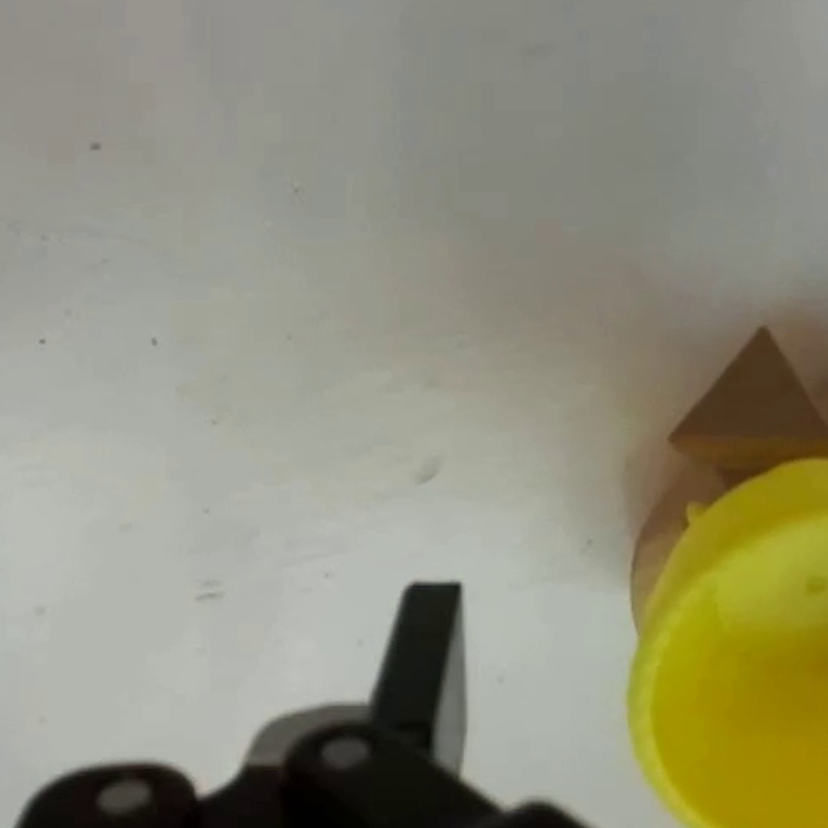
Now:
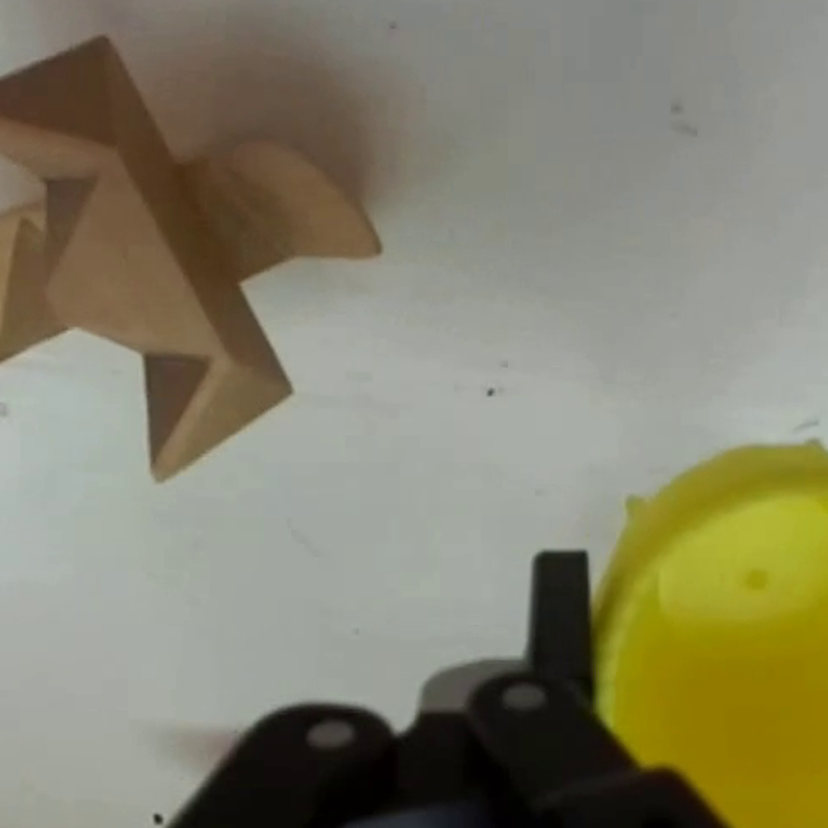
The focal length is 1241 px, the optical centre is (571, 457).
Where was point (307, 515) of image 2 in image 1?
out of view
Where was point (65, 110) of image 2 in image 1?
[761, 427]
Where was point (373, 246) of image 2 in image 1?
out of view
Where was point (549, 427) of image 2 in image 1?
out of view
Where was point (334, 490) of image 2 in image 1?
out of view
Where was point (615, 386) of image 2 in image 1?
out of view
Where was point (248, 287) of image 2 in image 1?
out of view
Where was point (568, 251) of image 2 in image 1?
out of view
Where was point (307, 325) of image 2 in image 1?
out of view
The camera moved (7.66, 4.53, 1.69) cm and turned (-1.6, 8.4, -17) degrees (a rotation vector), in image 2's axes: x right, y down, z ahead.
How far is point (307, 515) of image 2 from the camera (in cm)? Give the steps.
In image 1: out of view, so can't triangulate
Depth by eye ≈ 25.2 cm
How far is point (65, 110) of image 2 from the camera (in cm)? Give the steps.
In image 1: (761, 427)
Lens distortion: small
With the camera's turn undone = (761, 427) rotated by (1.6, -8.4, 17) degrees = (586, 423)
Parallax in x = 586 - 65 = 521 px
Pixels from centre = 586 - 571 = 15 px
Depth = (focal length · move right - pixels from centre · move ahead) / parallax = (1241 · 7.66 - 15 · 1.69) / 521 = (9506.06 - 25.35) / 521 = 9480.71 / 521 = 18.2 cm
